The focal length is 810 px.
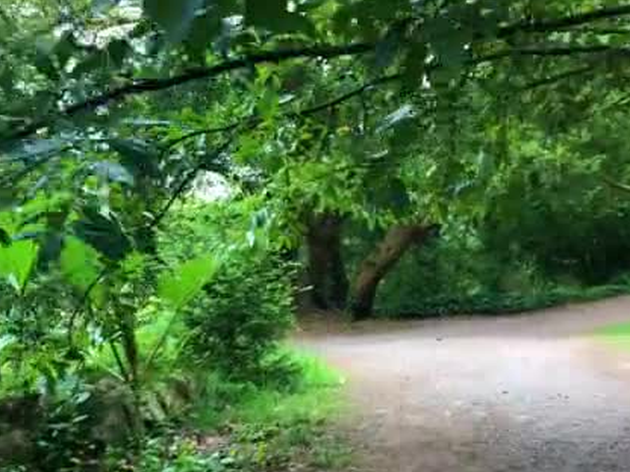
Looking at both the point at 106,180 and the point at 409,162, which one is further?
the point at 409,162

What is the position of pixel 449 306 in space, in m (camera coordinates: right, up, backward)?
(3.25, -1.71, -19.63)

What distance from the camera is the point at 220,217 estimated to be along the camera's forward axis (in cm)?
788

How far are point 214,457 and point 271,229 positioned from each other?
1.91 meters

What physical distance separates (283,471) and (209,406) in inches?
86.6

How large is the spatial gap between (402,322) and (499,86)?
15.2 meters

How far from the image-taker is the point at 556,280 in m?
25.3

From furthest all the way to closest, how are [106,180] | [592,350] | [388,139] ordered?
[592,350] > [388,139] > [106,180]

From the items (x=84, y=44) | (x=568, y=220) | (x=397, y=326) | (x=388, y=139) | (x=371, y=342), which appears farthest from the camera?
(x=568, y=220)

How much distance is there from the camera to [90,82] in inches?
66.0

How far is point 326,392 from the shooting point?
8.84 metres

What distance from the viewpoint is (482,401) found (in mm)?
8270

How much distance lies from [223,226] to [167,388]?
1.63 metres

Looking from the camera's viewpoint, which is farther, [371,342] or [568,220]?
[568,220]

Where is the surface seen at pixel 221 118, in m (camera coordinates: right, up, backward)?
(-0.39, 0.49, -3.38)

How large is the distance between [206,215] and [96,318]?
9.88 ft

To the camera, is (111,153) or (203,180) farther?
(203,180)

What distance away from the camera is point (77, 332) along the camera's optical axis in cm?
496

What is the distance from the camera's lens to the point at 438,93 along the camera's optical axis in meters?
3.09

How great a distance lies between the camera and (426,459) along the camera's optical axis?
19.5 ft

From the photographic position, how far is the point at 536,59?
388cm

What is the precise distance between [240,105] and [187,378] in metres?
4.72

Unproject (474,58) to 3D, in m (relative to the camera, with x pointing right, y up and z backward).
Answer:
(0.58, 0.65, -2.95)
